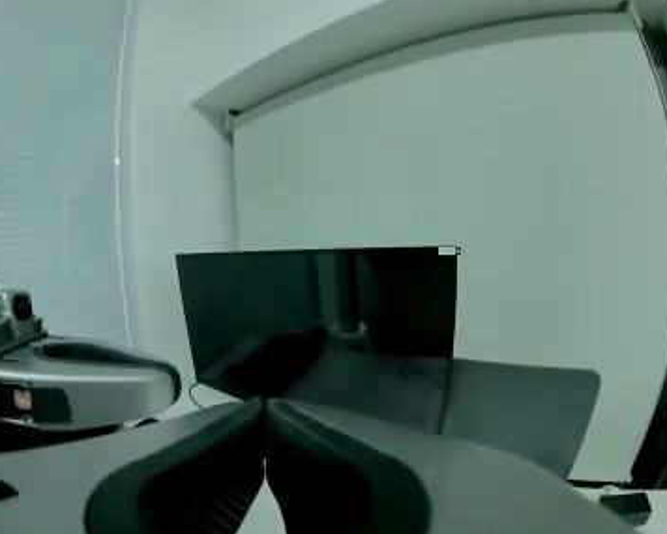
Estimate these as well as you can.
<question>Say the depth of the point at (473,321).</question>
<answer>Approx. 69.4 centimetres</answer>
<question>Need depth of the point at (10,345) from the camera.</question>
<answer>Approx. 8.9 centimetres</answer>
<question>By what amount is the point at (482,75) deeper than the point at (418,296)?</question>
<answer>Approx. 18.4 centimetres</answer>
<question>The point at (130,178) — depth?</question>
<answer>Approx. 71.1 centimetres</answer>
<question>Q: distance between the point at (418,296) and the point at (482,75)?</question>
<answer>Approx. 59.4 centimetres</answer>
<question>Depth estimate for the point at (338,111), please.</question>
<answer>Approx. 79.5 centimetres</answer>
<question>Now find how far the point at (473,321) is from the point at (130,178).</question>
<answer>Approx. 104.9 centimetres</answer>
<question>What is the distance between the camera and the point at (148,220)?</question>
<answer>Approx. 77.8 centimetres</answer>
